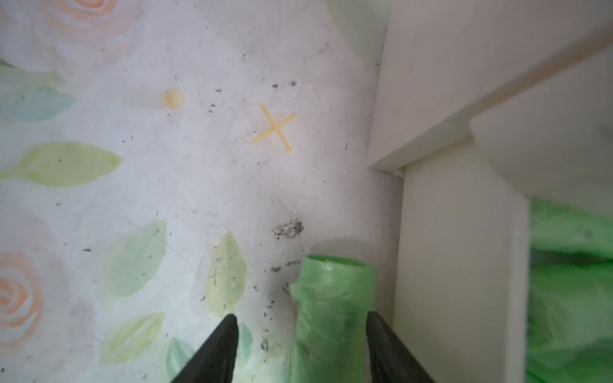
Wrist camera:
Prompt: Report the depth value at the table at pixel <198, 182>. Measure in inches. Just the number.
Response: 5.0

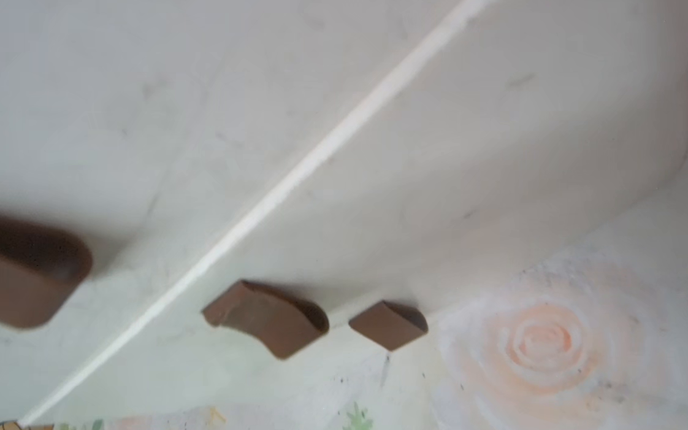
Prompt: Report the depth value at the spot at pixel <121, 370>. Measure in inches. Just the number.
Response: 5.3

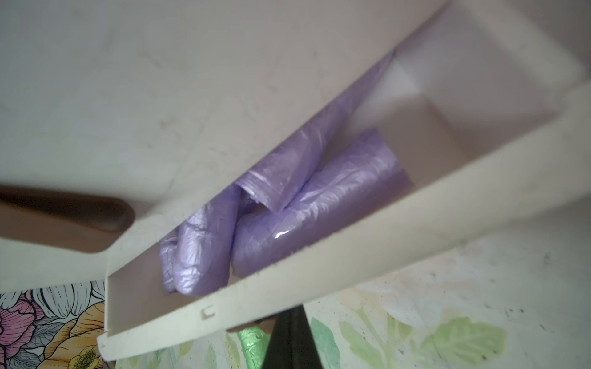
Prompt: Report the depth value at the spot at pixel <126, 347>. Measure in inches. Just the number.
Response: 5.3

